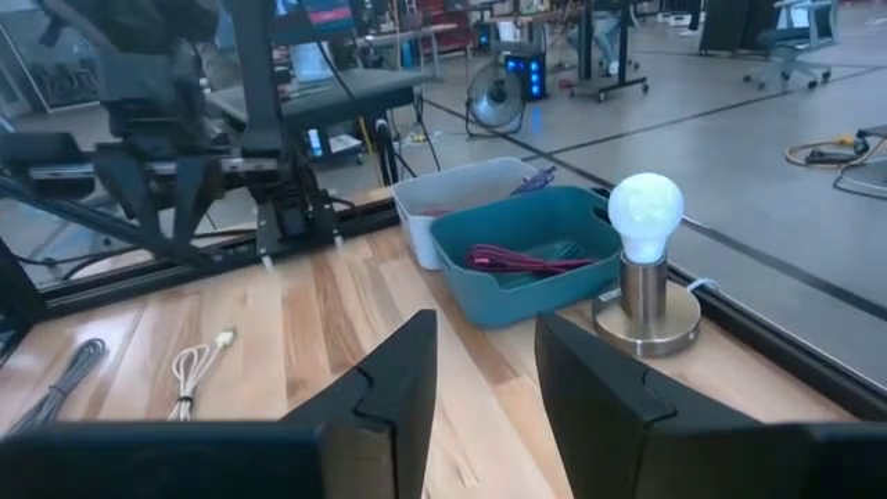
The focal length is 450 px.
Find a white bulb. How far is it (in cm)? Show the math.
Location: (645, 208)
Endpoints: (645, 173), (645, 264)
Apparent size = 264 - 173 = 91 px
Actual size ≈ 7.8 cm
Distance = focal length × actual size / apparent size = 450 × 7.8 / 91 = 38.6 cm
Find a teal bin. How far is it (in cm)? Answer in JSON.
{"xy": [537, 219], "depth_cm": 56.7}
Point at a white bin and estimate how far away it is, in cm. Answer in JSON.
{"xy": [469, 186], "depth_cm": 67.5}
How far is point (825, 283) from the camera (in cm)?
178.7
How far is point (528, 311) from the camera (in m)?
0.46
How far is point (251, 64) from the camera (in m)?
0.59
